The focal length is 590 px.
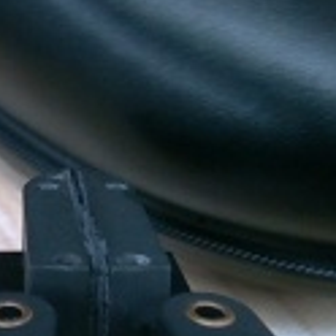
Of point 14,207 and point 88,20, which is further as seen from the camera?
point 14,207

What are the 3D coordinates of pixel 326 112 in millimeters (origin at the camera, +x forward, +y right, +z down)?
(113, 27, -10)

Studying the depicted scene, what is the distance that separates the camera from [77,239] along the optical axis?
0.085 m

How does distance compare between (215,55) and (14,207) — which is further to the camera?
(14,207)

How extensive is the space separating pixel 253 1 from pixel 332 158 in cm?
3.3

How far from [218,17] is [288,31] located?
13 mm

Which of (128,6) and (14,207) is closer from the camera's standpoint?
(128,6)

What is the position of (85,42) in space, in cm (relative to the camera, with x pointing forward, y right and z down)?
(12.0, -1.7, -2.6)

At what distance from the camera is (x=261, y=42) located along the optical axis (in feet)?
0.382

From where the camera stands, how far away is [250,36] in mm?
117

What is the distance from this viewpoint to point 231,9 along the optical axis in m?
0.119

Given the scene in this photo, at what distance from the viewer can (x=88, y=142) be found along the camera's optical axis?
0.373ft

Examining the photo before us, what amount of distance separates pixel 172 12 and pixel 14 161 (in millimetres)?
61

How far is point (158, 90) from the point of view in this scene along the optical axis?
0.388 ft

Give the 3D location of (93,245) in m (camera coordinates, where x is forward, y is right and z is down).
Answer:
(0.084, -0.011, 0.011)

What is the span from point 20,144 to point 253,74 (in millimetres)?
60

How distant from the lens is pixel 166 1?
0.119 metres

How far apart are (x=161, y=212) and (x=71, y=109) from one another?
1.02 inches

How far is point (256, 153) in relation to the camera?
0.378 feet

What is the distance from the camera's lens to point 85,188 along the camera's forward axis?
0.336 feet
